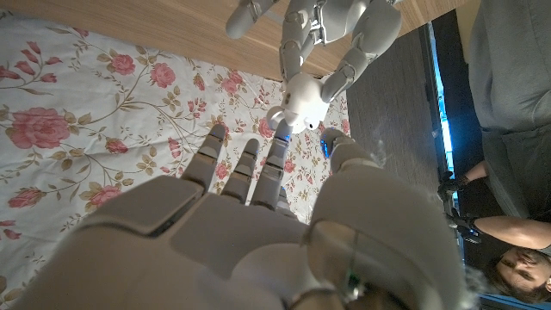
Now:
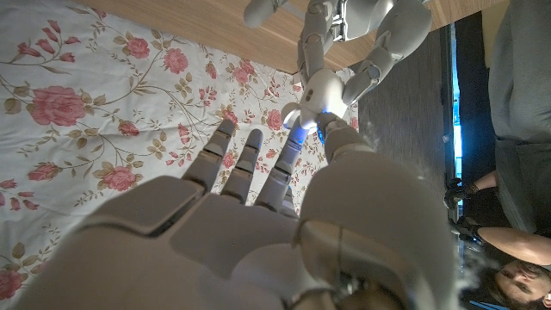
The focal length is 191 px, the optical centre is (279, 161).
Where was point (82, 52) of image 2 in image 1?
[64, 71]
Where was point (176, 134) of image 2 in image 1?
[167, 148]
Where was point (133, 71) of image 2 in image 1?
[118, 87]
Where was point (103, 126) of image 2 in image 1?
[89, 145]
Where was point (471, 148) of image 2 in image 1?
[459, 142]
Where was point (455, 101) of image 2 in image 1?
[439, 97]
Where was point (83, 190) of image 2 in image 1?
[70, 214]
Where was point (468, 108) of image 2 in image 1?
[453, 104]
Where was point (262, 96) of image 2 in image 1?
[252, 104]
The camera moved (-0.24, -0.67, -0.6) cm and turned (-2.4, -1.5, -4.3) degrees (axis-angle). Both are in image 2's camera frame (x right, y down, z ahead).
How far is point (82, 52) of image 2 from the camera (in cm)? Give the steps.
In image 1: (64, 71)
Lens distortion: small, but non-square pixels can throw off triangulation
Depth ≈ 43.2 cm
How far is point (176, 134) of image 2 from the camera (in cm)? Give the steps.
In image 1: (167, 148)
Lens distortion: small
Corrected for the turn = (167, 148) rotated by (2.4, 1.5, 4.3) degrees = (175, 132)
Disparity in y = 132 - 134 = -2 px, too small to triangulate
Depth ≈ 55.7 cm
